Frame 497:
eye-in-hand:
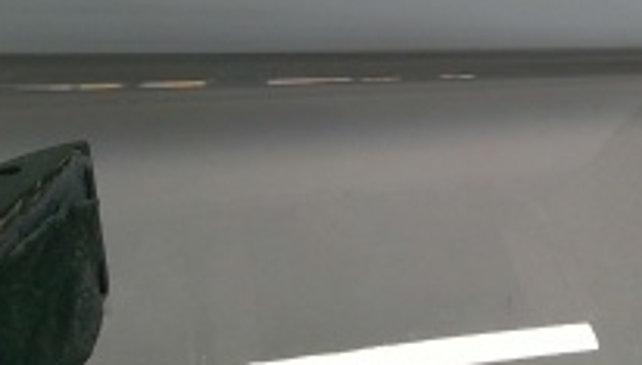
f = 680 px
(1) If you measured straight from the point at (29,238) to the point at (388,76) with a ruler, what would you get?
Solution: Around 123 mm.
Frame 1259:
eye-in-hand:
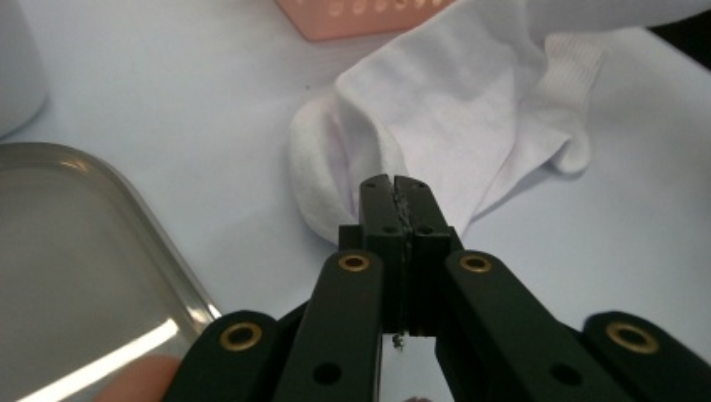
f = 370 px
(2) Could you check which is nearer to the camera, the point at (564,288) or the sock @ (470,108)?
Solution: The point at (564,288).
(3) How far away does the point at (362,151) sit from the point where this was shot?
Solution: Around 143 mm.
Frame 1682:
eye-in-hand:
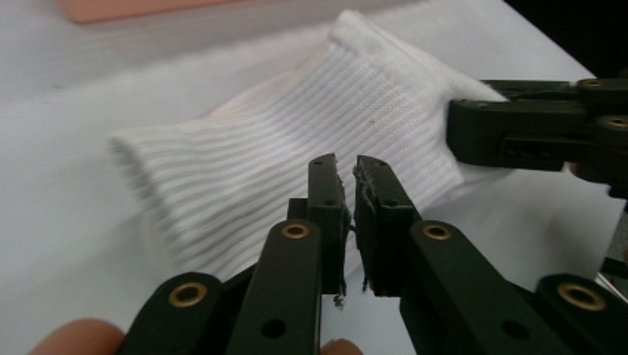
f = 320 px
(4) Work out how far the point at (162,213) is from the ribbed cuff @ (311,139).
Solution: Around 55 mm.
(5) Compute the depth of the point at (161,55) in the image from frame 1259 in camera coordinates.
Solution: Around 171 mm.
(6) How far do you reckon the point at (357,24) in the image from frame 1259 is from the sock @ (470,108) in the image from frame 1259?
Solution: Around 83 mm.
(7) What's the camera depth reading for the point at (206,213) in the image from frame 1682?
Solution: Around 98 mm.
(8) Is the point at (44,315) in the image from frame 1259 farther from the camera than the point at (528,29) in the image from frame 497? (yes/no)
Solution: No.
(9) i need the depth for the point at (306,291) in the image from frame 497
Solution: Around 142 mm.
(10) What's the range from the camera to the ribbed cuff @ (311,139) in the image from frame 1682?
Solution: Around 117 mm.
